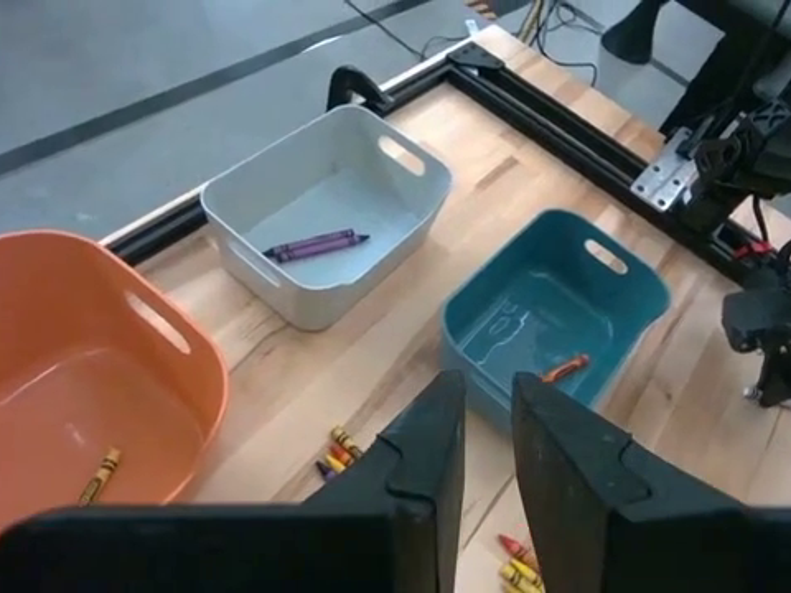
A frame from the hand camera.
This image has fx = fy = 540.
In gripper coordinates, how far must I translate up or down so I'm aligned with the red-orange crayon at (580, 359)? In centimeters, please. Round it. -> 17 cm down.
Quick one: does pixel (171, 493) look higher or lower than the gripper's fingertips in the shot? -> Lower.
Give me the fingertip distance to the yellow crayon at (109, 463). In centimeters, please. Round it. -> 36 cm.
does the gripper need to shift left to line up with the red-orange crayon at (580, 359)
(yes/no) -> No.
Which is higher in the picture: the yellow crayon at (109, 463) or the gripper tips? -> The gripper tips.
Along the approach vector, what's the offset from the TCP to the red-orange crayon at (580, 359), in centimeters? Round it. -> 36 cm.
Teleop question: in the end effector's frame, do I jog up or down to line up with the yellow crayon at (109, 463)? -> Down.
